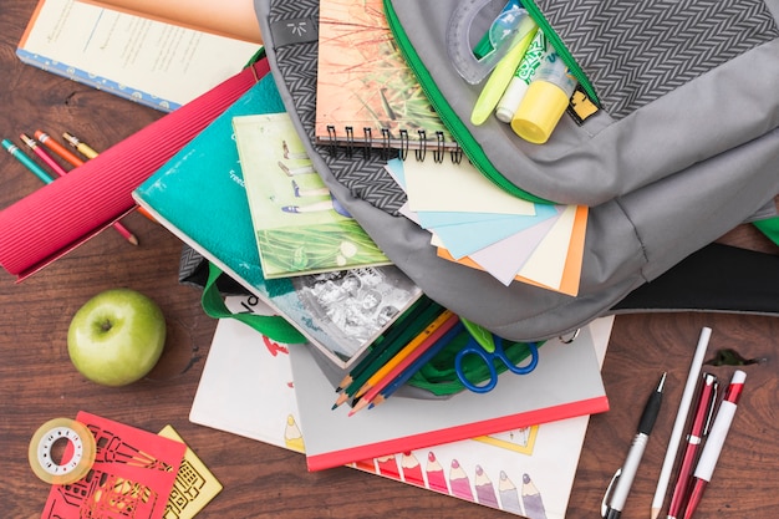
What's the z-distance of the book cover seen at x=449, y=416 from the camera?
880 millimetres.
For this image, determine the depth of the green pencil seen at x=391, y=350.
834 millimetres.
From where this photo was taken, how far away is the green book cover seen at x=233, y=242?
792 millimetres.
